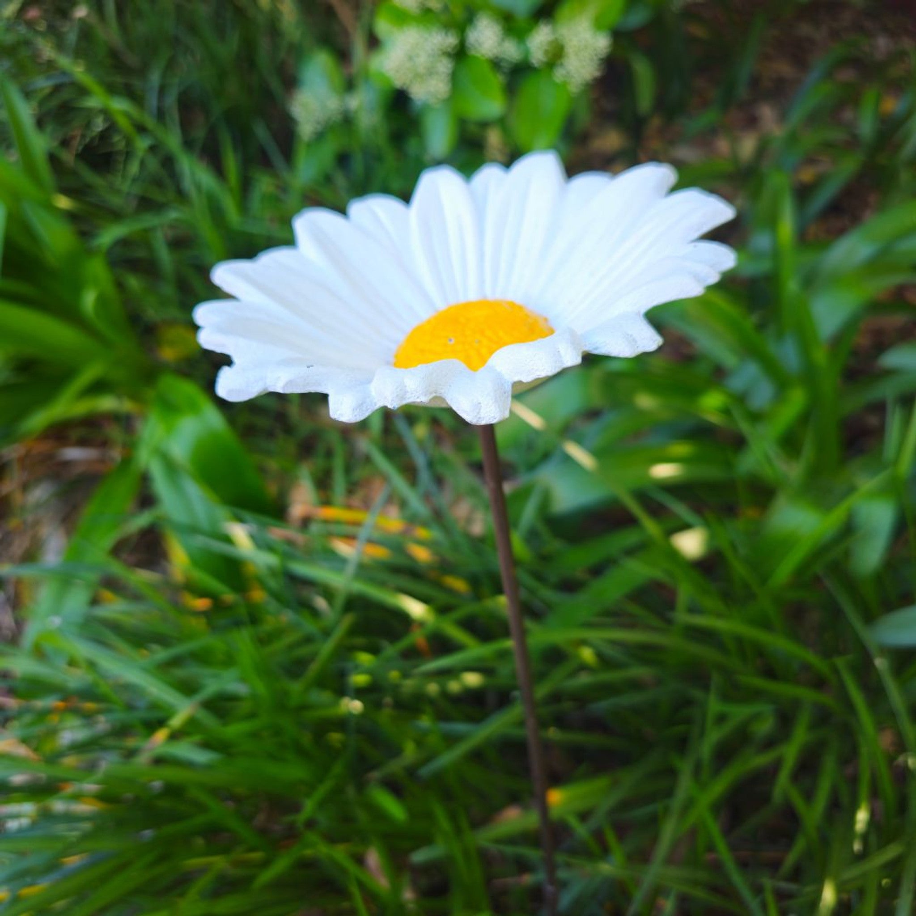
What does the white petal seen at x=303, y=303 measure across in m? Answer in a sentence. The white petal seen at x=303, y=303 has a width of 0.015 m.
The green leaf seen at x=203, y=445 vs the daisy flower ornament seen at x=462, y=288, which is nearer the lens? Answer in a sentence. From the camera's viewpoint, the closer of the green leaf seen at x=203, y=445 and the daisy flower ornament seen at x=462, y=288 is the daisy flower ornament.
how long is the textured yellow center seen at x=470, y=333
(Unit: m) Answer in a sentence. In the real world, the longest dimension of the textured yellow center seen at x=470, y=333 is about 0.033 m.
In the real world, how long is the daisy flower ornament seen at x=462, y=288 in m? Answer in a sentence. The length of the daisy flower ornament seen at x=462, y=288 is about 0.123 m.
